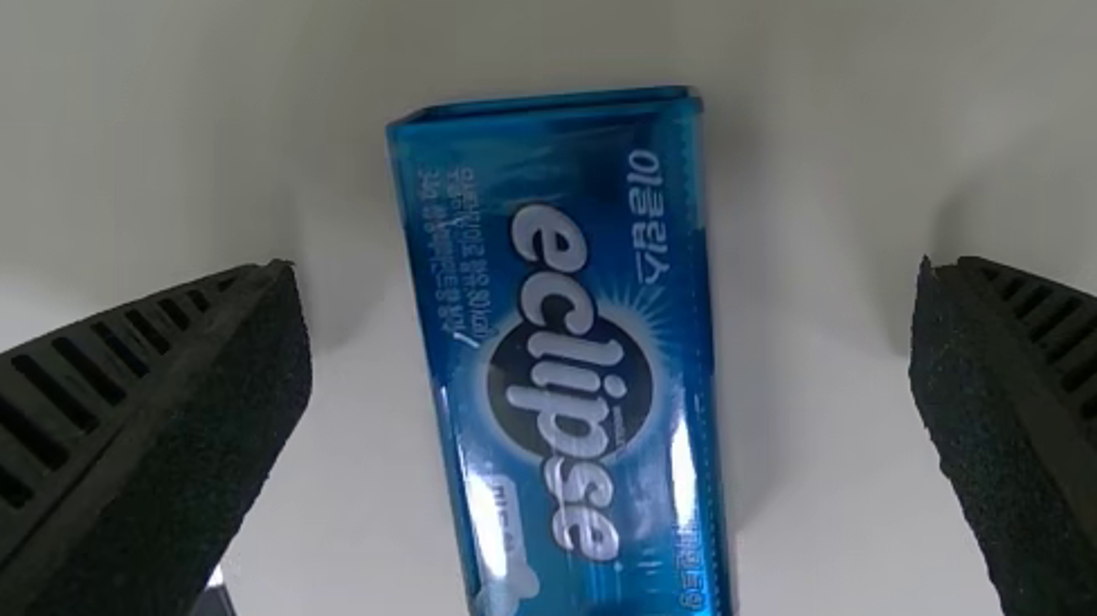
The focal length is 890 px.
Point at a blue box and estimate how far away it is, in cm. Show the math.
Location: (554, 228)
Edge pixels: (431, 386), (711, 364)
Size in pixels = sqrt((711 - 431)^2 + (386 - 364)^2) = 281 px
Real size: about 3.7 cm
Depth = focal length * real size / size in pixels = 890 * 3.7 / 281 = 11.7 cm
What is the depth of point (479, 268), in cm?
11.3
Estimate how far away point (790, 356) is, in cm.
13.9
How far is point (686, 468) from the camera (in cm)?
12.0
